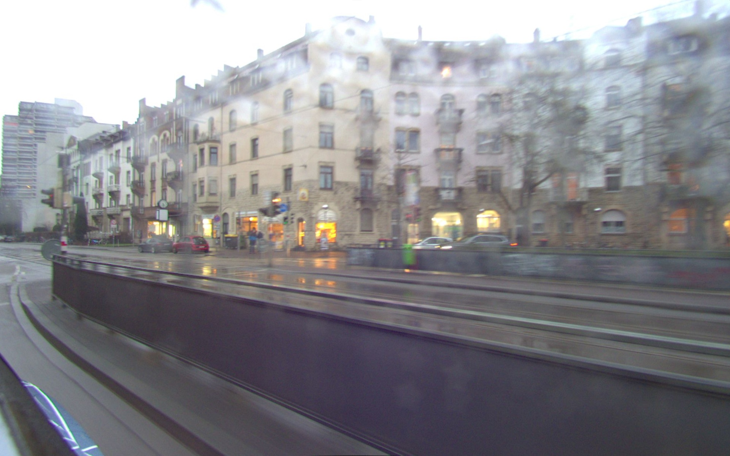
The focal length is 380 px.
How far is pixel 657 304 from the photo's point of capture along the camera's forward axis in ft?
24.7

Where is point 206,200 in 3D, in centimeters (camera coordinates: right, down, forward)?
(-1628, -273, 4028)

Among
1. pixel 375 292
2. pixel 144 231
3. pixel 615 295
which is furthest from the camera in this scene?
pixel 144 231

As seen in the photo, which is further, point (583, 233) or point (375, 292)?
point (583, 233)

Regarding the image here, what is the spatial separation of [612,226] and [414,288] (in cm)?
3010

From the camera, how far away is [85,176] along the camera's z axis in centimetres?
7064

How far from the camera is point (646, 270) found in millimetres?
9147

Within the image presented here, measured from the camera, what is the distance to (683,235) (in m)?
30.3

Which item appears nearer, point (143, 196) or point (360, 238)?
point (360, 238)

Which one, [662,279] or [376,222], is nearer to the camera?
[662,279]

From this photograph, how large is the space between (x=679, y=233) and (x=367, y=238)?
25089 millimetres

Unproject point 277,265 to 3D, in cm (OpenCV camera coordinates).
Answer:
(-408, 189, 1894)

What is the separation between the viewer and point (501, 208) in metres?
34.2

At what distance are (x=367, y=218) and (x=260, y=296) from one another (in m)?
12.5

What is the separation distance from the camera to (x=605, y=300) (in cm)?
801

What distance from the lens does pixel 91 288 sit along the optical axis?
543cm

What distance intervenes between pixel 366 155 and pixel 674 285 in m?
25.8

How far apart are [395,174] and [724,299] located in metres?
23.0

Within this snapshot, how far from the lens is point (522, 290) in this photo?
30.0ft

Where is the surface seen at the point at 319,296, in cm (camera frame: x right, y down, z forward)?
(-334, 561, 3156)

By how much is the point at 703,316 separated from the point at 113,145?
2829 inches

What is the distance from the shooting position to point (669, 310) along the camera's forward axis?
7141 millimetres

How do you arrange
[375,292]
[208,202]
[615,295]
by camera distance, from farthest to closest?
1. [208,202]
2. [375,292]
3. [615,295]
